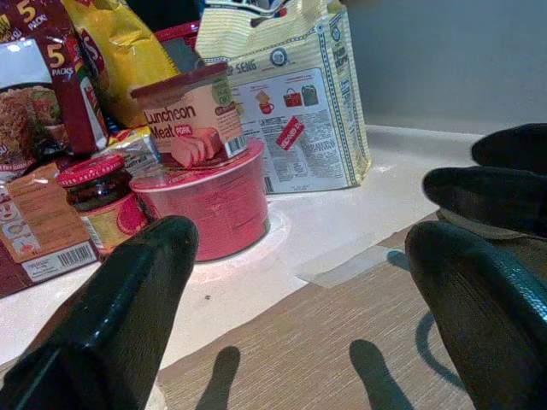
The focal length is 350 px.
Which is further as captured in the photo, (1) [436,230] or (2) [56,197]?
(2) [56,197]

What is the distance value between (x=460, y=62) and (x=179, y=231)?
35.8 centimetres

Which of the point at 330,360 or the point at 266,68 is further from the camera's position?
the point at 266,68

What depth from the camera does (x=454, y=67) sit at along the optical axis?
0.35 meters

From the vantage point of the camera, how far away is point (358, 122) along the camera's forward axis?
410 millimetres

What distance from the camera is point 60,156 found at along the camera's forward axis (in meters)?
0.35

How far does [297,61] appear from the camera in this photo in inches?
12.90

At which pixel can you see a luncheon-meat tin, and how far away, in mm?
(192, 114), 278 mm

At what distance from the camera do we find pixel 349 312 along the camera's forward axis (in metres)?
0.22

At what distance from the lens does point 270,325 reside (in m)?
0.23

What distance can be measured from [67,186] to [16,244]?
0.320 feet

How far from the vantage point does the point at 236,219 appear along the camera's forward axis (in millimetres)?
313

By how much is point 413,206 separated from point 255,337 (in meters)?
0.20

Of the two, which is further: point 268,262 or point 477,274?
point 268,262

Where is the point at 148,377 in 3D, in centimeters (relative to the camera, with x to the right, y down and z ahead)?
(-2.7, 3.7, 7.2)

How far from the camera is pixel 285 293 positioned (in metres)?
0.26

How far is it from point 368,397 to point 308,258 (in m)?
0.13

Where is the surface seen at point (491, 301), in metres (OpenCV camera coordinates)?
(0.040, 0.019, 0.065)
